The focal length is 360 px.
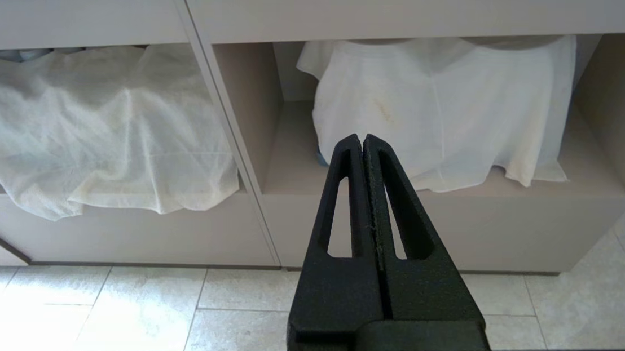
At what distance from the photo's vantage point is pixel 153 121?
830 millimetres

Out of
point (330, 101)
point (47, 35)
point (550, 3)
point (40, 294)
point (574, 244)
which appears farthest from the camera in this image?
point (40, 294)

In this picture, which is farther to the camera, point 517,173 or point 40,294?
point 40,294

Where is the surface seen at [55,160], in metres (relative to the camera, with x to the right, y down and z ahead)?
(-0.633, -0.037, 0.936)

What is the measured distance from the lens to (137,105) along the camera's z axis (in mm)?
814

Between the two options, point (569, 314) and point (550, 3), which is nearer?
point (550, 3)

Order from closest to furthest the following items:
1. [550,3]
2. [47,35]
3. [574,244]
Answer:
[550,3]
[47,35]
[574,244]

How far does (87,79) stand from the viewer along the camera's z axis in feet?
2.827

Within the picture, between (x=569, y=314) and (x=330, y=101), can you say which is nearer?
(x=330, y=101)

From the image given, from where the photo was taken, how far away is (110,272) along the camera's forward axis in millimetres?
1230

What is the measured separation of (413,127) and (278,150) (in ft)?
1.163

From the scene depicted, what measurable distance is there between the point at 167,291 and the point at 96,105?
0.619m

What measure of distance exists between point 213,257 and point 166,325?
0.777 feet

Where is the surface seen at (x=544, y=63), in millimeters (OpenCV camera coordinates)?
(415, -200, 631)

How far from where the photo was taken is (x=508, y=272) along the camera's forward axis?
1.082 m

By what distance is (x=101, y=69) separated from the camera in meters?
0.887

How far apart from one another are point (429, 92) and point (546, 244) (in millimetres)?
557

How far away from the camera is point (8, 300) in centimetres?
121.6

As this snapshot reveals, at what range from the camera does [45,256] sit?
1215mm

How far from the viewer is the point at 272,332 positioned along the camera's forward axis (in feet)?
3.506

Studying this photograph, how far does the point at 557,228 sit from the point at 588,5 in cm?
58.7

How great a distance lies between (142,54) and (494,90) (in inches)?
31.89

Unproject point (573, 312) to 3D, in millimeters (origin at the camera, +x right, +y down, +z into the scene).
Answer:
(734, 385, 997)
